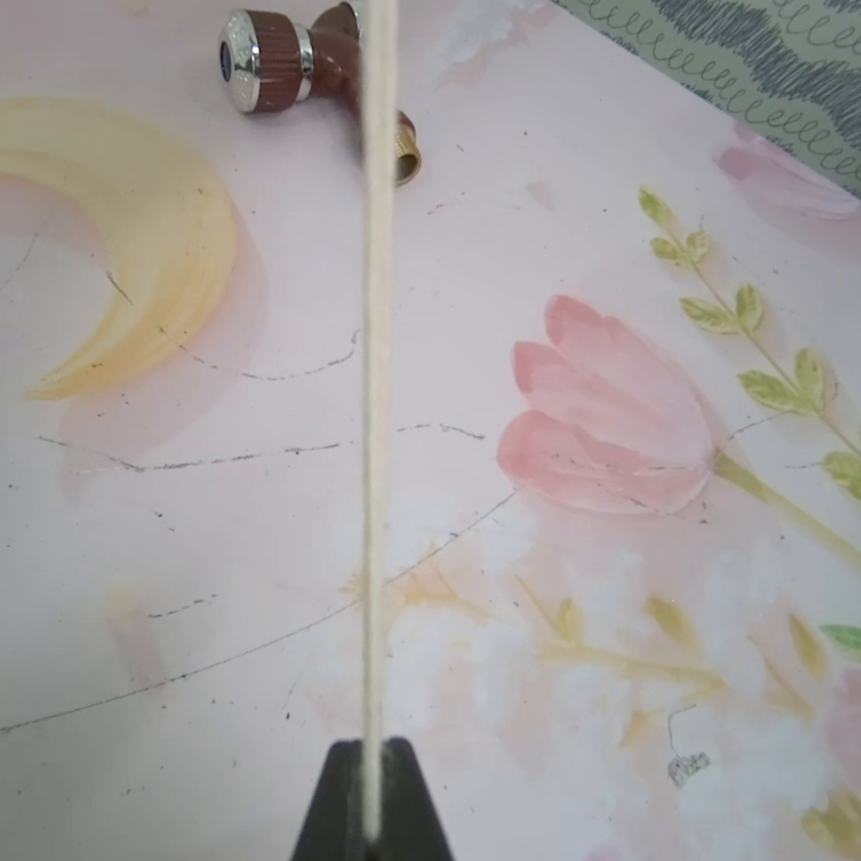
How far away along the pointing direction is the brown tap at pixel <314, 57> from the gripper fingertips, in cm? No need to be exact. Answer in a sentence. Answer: The brown tap at pixel <314, 57> lies ahead of the gripper tips, along the gripper axis, by 27 cm.
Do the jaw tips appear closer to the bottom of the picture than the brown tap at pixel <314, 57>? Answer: Yes.
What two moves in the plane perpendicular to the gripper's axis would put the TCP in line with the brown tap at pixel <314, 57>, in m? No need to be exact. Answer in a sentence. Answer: In the end effector's frame, pointing the fingers straight at the brown tap at pixel <314, 57> calls for a shift of 0.03 m left and 0.12 m up.
